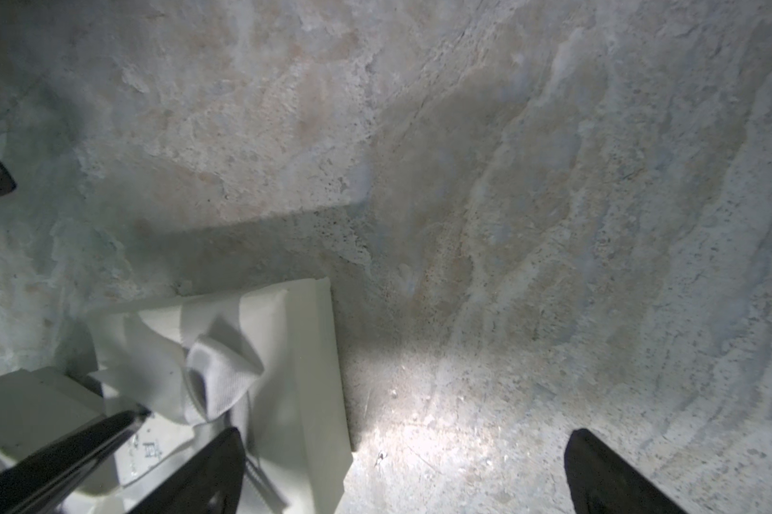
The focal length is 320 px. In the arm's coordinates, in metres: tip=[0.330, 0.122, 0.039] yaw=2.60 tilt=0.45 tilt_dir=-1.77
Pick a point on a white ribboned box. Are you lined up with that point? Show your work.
White ribboned box: at (275, 322)
Where the gripper would land: (416, 395)
Error right in the picture: about -0.039 m
Error up in the picture: about 0.034 m
Picture right, in the arm's axes = (cos(yaw), sin(yaw)) = (cos(2.60), sin(2.60)) = (-0.857, 0.516)
Picture up, in the arm's axes = (-sin(yaw), cos(yaw)) = (-0.516, -0.857)
Move = error right * picture right + error up * picture up = -0.039 * (-0.857, 0.516) + 0.034 * (-0.516, -0.857) = (0.016, -0.049) m
Target = tip + move = (0.330, 0.122) + (0.016, -0.049) = (0.346, 0.073) m
Distance to move = sqrt(0.016^2 + (-0.049)^2) = 0.052 m
Lined up (within 0.02 m)? 0.052 >= 0.02, so no
